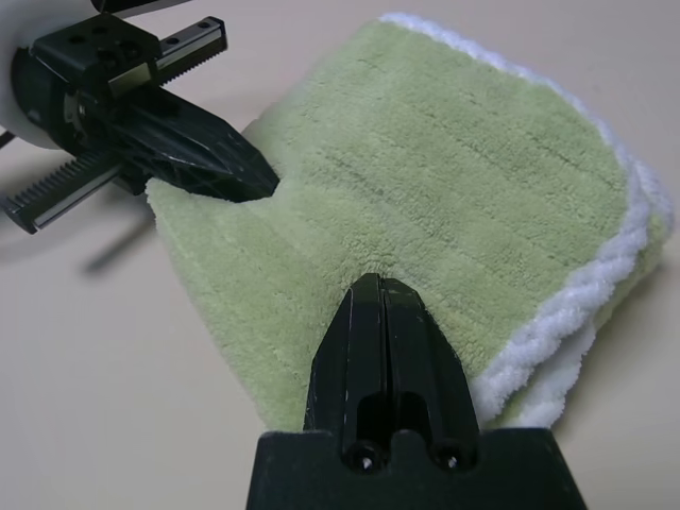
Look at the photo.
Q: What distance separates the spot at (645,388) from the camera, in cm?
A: It's roughly 11.7cm from the lens.
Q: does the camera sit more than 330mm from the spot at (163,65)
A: No.
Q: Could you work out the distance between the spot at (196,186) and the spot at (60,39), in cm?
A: Close to 7.5cm.
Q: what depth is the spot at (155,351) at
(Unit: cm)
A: The camera is 14.6cm from the spot at (155,351).
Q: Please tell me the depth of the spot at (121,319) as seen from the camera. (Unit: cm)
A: The spot at (121,319) sits about 15.9cm away.
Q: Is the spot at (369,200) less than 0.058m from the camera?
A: No.
